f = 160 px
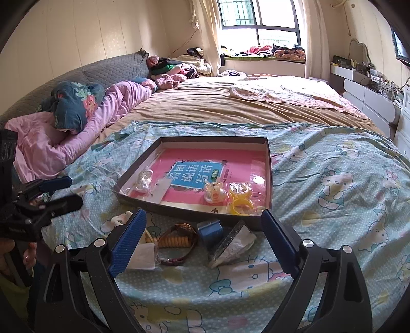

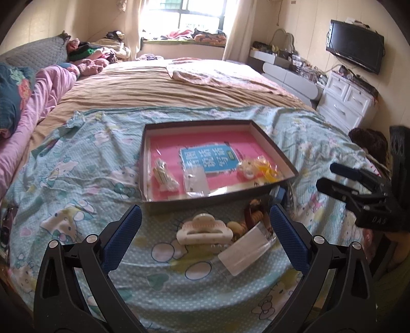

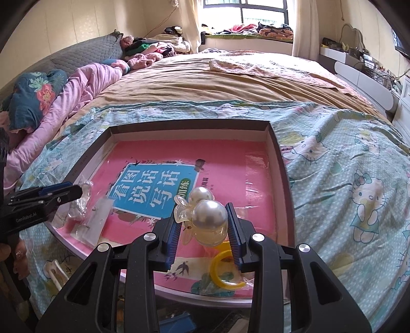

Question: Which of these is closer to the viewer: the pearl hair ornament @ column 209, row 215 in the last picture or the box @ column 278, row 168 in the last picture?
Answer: The pearl hair ornament is the nearer one.

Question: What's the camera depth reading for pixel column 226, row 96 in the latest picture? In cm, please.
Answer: I'd estimate 38.5 centimetres.

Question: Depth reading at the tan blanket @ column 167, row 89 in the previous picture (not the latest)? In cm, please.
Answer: Maybe 65.4 centimetres.

